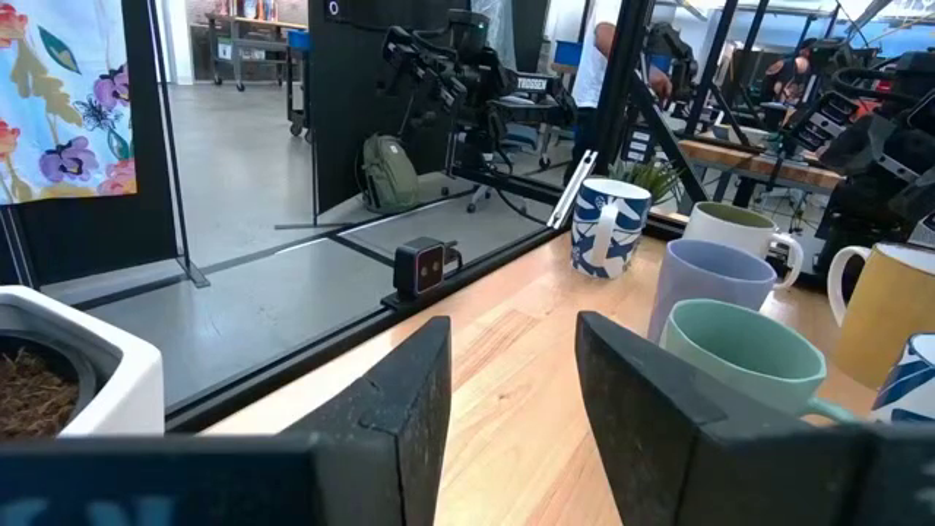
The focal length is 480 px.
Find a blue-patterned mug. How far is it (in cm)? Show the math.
Location: (611, 203)
Endpoints: (591, 276), (619, 182)
Apparent span = sqrt((619 - 591)^2 + (276 - 182)^2) = 98 px
Physical span: about 12.9 cm
Distance = focal length * physical span / apparent span = 480 * 12.9 / 98 = 63.2 cm
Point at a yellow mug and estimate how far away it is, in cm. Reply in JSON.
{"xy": [887, 313], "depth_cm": 43.2}
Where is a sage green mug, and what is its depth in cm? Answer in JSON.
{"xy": [722, 336], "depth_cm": 32.9}
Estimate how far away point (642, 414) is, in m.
0.076
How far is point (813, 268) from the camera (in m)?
0.673
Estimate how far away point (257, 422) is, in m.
0.303
